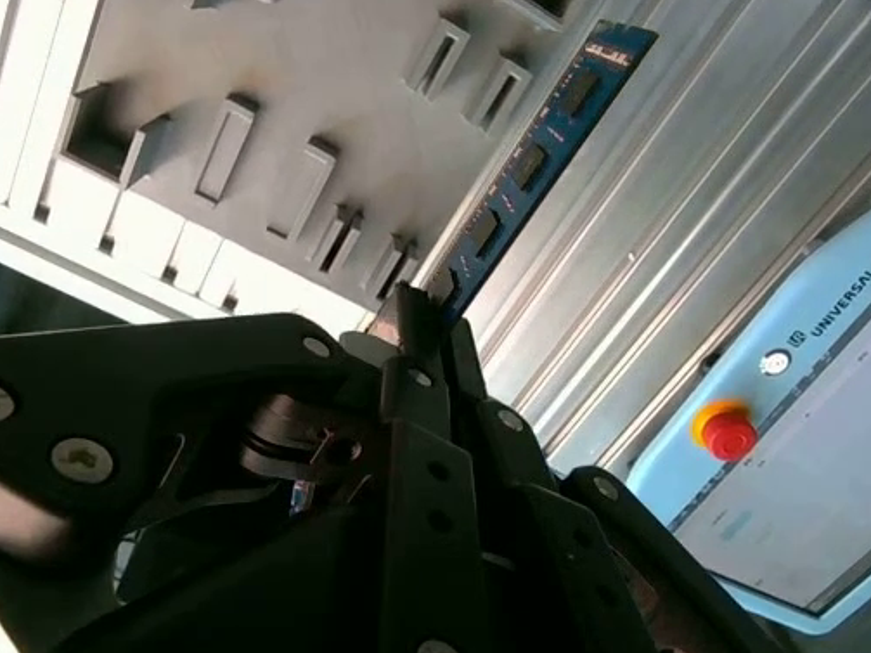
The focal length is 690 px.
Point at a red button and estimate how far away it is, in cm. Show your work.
Position in the image: (729, 435)
Edges: (718, 415), (740, 458)
Apparent size = sqrt((740 - 718)^2 + (458 - 415)^2) = 48 px
Actual size ≈ 3.0 cm
Distance from the camera = focal length * actual size / apparent size = 690 * 3.0 / 48 = 43.1 cm
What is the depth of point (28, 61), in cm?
35.5
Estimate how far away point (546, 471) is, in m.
0.121
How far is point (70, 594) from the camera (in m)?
0.073
